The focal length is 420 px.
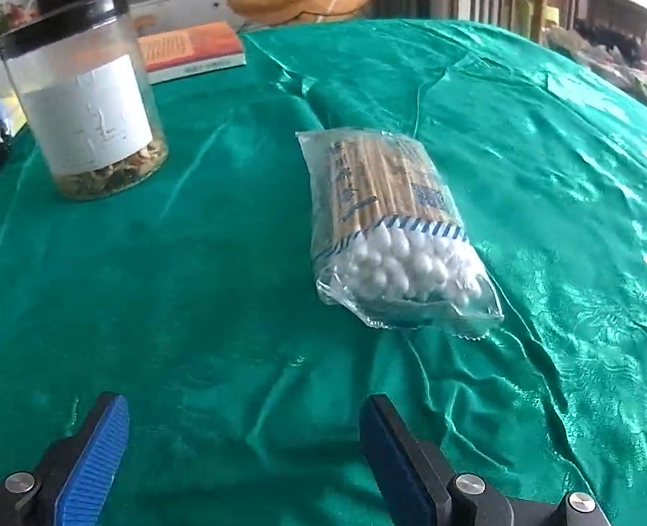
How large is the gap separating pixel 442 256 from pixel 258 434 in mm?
86

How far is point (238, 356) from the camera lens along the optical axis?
14.3cm

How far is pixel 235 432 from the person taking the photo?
4.80 inches

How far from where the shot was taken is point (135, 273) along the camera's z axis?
0.175m

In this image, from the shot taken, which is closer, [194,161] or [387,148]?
[387,148]

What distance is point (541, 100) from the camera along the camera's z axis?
327 mm

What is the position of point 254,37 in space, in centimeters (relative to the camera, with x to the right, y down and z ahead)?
(-7.5, -29.1, 47.7)

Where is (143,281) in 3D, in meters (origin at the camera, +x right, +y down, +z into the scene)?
(-0.079, 0.008, 0.171)

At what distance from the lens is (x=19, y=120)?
0.268 metres

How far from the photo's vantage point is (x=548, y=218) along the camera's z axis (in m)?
0.203

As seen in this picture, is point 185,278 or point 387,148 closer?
point 185,278

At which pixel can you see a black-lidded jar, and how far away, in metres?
(85, 94), 0.182 metres

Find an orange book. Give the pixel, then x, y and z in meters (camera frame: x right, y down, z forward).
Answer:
(192,50), at (-0.125, -0.223, 0.379)

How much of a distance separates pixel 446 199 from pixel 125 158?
176 mm

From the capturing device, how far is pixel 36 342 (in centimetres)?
14.5

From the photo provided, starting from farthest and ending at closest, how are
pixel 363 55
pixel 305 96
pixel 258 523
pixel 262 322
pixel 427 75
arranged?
pixel 363 55 → pixel 427 75 → pixel 305 96 → pixel 262 322 → pixel 258 523

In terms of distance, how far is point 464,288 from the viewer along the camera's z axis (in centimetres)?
14.4

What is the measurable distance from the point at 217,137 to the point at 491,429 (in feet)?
0.773

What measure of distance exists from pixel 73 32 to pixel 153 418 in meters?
0.188
